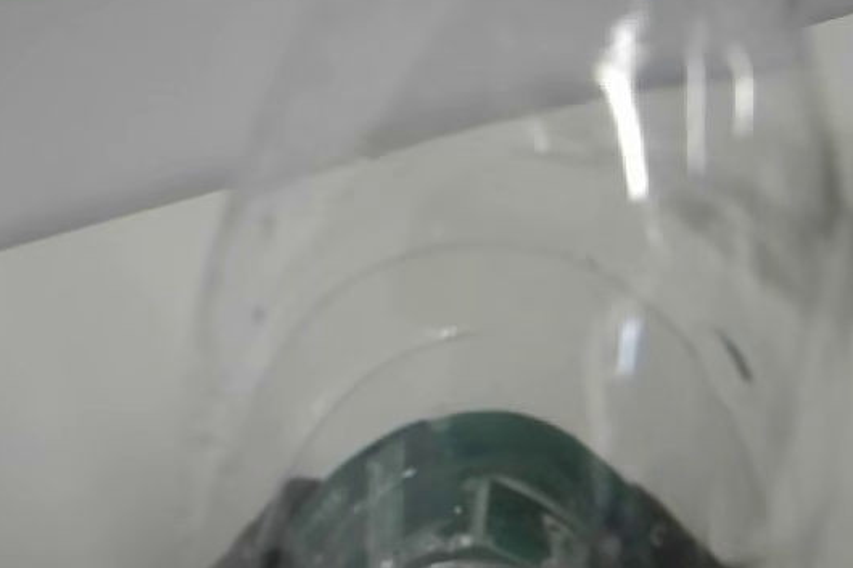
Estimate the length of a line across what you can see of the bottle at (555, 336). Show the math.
Real size ≈ 21.8 cm
Edges: (200, 336), (845, 336)
Size in pixels = 845 - 200 = 645 px
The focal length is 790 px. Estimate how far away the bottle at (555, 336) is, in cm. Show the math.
Distance = focal length · real size / size in pixels = 790 · 21.8 / 645 = 26.7 cm
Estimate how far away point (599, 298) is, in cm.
28.5
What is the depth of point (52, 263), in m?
0.272
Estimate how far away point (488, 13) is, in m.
0.387
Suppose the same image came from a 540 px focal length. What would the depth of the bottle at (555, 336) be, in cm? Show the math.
Distance = focal length · real size / size in pixels = 540 · 21.8 / 645 = 18.3 cm
